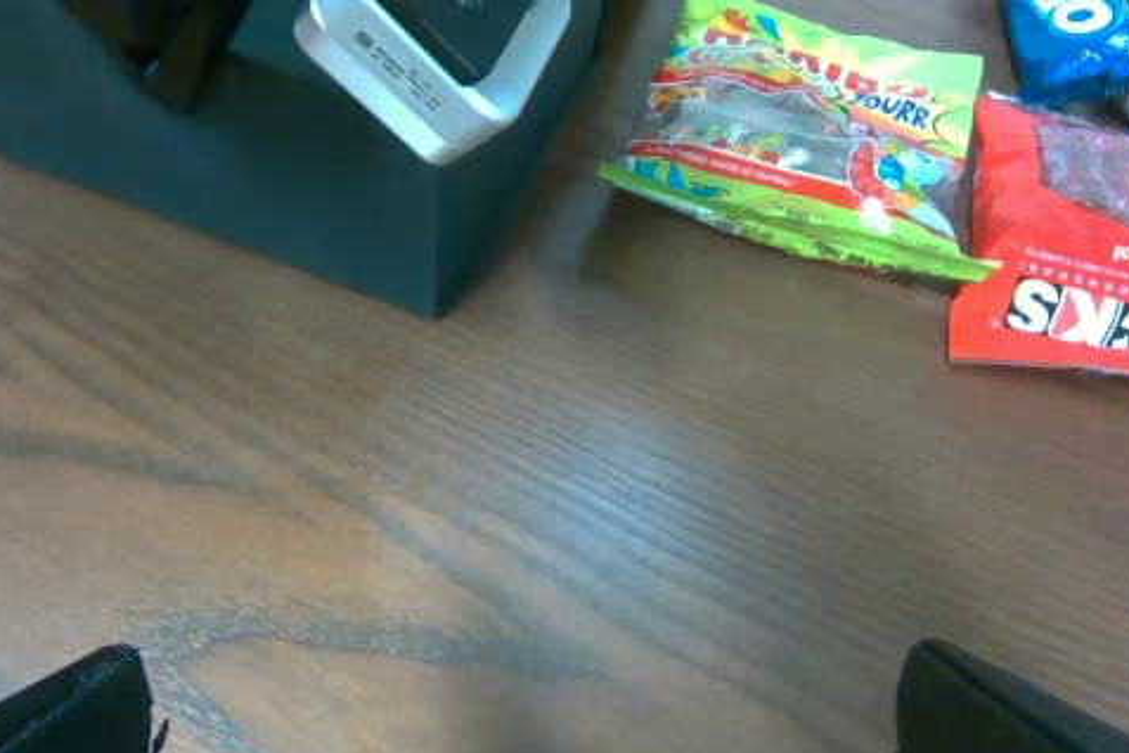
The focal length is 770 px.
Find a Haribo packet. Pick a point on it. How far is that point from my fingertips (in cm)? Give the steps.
Where the fingertips would meet: pixel (509, 705), depth ≈ 9.5 cm
Haribo packet: pixel (798, 143), depth ≈ 29.2 cm
Forward = object depth − fingertip depth = 29.2 − 9.5 = 19.7 cm
Right of the fingertips ≈ 11.0 cm
Down from the fingertips ≈ -14.2 cm
Distance = √(forward² + right² + down²) = √(19.7² + 11.0² + (-14.2)²) = 26.7 cm
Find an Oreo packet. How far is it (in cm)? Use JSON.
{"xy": [1089, 58], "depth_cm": 34.9}
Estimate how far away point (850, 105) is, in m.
0.333
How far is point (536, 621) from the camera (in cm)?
20.5
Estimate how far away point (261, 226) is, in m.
0.252
